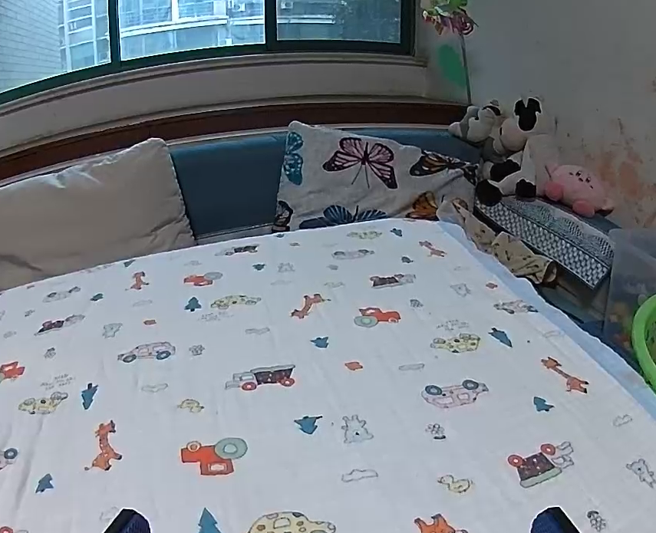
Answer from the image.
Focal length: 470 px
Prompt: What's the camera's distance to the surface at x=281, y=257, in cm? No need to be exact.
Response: The depth is 60cm.

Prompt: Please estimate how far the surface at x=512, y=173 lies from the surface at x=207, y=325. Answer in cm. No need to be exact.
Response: 120cm

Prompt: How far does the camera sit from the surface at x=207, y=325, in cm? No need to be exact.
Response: 44cm from the camera.

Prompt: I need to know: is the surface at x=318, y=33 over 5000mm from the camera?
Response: Nope.

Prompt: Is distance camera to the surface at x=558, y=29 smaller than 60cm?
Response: Nope.

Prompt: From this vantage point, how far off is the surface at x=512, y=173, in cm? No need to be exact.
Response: I'd say 137cm.

